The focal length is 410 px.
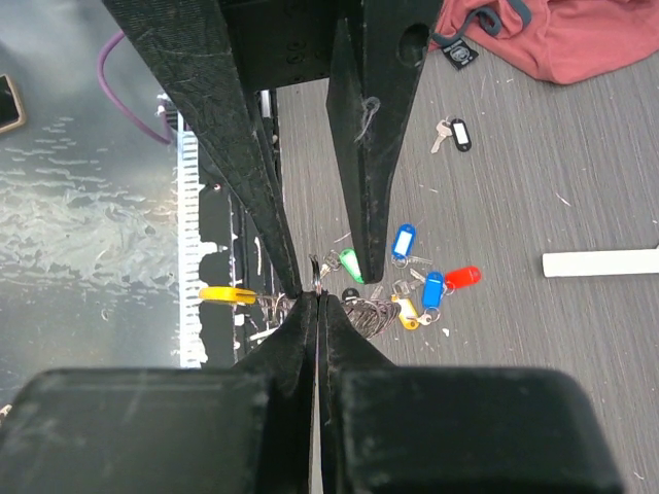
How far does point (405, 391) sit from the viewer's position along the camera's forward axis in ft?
0.109

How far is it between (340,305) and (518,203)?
1.598ft

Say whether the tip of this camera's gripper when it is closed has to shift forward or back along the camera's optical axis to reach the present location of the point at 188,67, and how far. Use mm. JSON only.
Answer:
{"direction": "back", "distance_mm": 63}

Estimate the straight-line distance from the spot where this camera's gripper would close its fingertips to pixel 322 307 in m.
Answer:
0.026

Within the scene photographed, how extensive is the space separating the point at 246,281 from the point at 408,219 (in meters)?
0.223

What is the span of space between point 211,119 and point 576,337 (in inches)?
21.44

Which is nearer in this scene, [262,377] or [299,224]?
[262,377]

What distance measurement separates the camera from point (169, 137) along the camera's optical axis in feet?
1.801

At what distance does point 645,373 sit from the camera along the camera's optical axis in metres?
0.490

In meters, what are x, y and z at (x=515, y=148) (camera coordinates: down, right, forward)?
(-0.141, 0.262, 0.549)

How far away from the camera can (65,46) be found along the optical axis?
22.69 inches

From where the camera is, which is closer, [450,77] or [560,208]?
[560,208]

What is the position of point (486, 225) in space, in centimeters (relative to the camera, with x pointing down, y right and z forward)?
(-3.4, 21.2, 52.7)

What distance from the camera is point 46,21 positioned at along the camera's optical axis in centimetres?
58.5

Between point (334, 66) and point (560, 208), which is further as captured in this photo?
point (560, 208)

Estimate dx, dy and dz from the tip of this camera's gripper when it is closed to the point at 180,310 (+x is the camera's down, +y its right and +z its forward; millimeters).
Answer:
(55, -176, 352)

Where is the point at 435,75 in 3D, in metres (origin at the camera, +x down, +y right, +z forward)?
(-0.250, 0.158, 0.571)

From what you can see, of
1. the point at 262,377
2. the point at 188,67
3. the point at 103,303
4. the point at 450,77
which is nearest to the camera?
the point at 262,377

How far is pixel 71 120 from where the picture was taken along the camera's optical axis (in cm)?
55.2

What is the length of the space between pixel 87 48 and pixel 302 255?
17.15 inches

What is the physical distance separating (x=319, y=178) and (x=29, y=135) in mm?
402

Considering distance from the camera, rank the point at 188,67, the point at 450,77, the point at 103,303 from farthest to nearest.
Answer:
1. the point at 450,77
2. the point at 103,303
3. the point at 188,67

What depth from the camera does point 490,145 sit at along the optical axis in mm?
550

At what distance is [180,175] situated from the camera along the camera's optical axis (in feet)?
1.762

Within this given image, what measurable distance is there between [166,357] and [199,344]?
0.139ft

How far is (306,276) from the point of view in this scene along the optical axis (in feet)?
1.682

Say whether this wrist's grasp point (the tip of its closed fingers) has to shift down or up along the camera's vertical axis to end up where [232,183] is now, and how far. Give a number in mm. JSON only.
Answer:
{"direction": "up", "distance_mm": 36}
